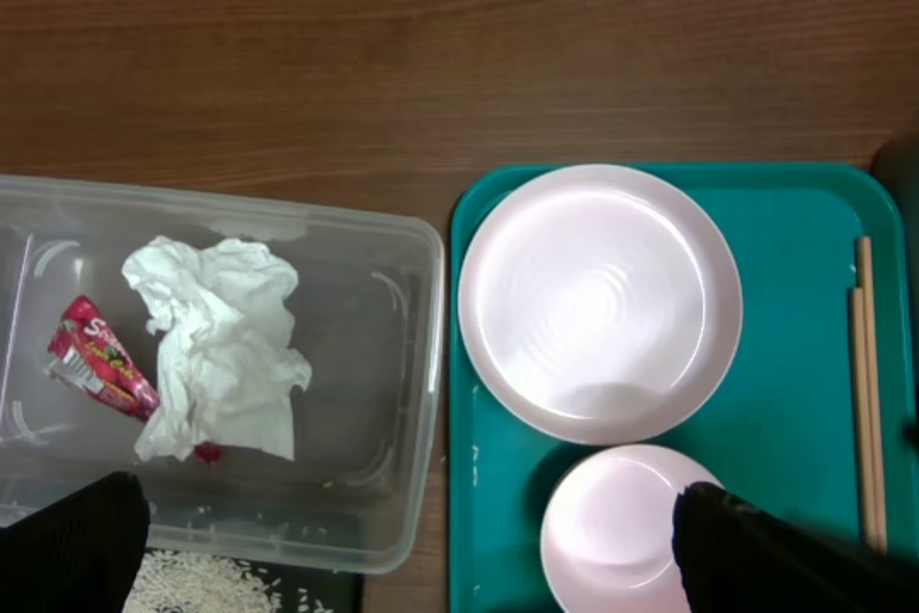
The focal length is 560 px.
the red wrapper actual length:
7.2 cm
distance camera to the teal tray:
37.3 cm
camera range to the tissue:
34.8 cm
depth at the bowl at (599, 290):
38.5 cm
